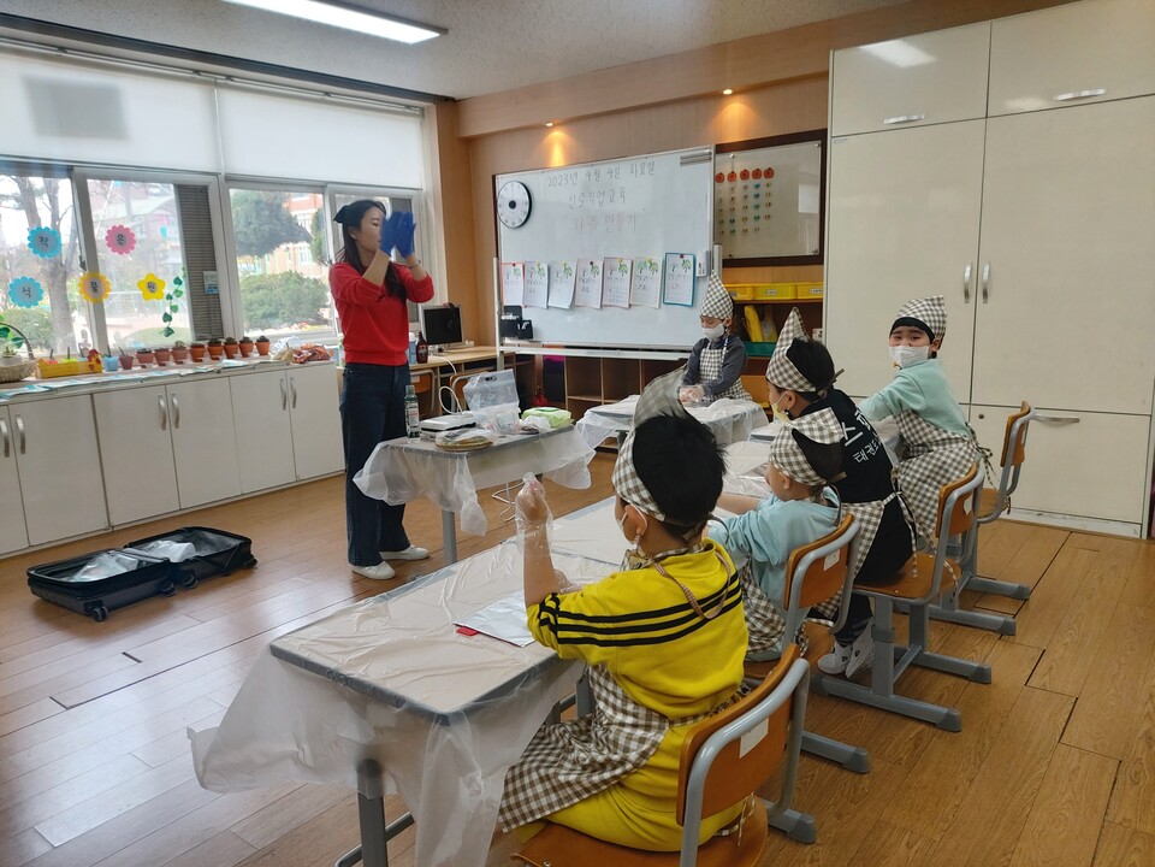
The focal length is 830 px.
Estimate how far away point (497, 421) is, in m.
3.469
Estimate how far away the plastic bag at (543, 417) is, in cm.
379.7
